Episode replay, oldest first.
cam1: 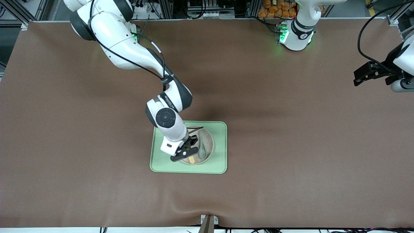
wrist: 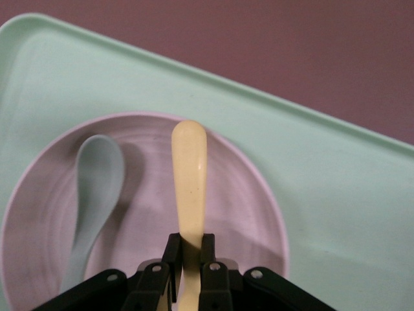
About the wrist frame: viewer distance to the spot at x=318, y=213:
0.19 metres
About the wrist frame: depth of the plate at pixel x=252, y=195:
0.18 metres
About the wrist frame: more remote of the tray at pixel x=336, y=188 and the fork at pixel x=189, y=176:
The tray
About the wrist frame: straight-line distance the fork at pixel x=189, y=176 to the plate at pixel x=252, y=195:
0.06 metres
